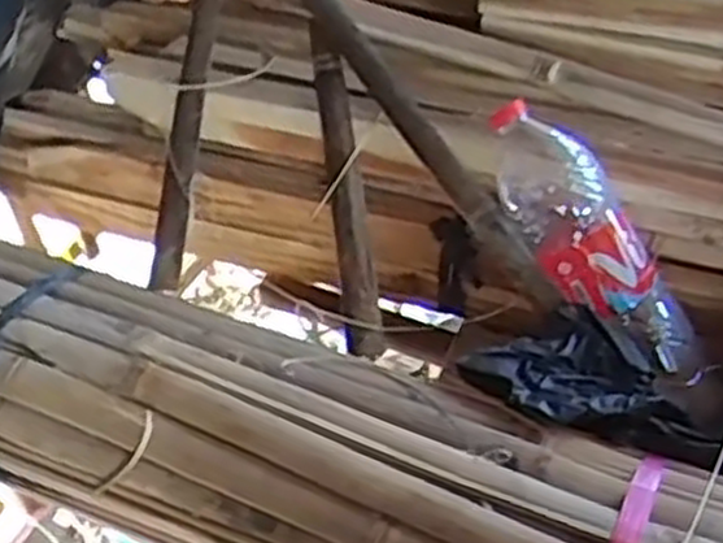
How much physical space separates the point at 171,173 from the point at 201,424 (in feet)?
0.831

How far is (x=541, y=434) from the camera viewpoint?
2.331 ft

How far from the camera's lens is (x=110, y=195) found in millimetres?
1034

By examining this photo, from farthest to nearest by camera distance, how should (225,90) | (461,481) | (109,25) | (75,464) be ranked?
(109,25), (225,90), (75,464), (461,481)

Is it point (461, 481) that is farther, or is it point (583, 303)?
point (583, 303)

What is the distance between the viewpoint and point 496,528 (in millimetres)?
658

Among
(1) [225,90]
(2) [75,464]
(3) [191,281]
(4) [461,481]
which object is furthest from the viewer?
(3) [191,281]

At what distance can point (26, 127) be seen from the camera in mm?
1078

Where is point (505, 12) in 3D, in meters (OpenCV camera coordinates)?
(0.138, -0.248, 0.945)

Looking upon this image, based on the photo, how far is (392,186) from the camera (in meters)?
0.961

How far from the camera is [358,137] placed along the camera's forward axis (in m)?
0.907

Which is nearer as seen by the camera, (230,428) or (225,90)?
(230,428)

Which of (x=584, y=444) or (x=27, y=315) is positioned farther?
(x=27, y=315)

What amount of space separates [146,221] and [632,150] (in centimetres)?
49.6

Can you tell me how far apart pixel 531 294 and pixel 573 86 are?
0.655ft

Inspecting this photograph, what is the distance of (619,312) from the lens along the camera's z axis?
827 millimetres

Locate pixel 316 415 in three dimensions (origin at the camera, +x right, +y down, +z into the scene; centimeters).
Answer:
(-3.3, 10.5, 72.6)

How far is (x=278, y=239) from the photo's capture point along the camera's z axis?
3.263 feet

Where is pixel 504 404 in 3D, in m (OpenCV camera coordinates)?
(0.106, 0.099, 0.733)

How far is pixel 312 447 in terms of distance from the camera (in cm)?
71.2

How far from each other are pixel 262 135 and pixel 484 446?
0.405 m

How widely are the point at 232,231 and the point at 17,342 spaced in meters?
0.269

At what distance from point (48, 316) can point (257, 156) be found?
0.266 m
